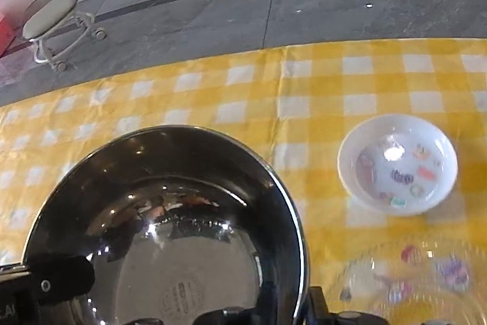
<question>Which side of the image centre has room free of the small white dish at (397, 165), left or right? Format: JSON</question>
<answer>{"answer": "left"}</answer>
<question>In a vertically flipped version of this photo, is the plate at (412, 282) on the right or left? Format: JSON</question>
<answer>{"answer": "right"}</answer>
